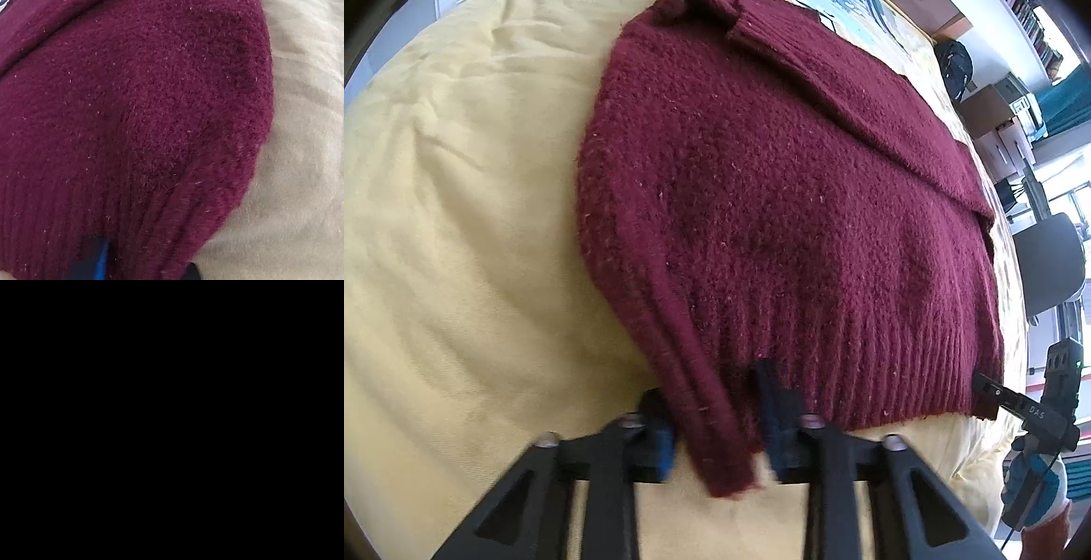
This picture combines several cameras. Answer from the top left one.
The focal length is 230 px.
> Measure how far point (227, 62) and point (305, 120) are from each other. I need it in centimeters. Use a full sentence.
The real-world distance between point (227, 62) and point (305, 120) is approximately 4.9 centimeters.
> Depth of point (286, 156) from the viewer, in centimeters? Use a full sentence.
The range from the camera to point (286, 156) is 10.0 centimeters.
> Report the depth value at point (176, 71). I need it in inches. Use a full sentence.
Looking through the camera, point (176, 71) is about 4.7 inches away.
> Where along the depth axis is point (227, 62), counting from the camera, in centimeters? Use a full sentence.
In this image, the depth of point (227, 62) is roughly 11.4 centimeters.
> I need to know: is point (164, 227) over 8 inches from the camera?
No
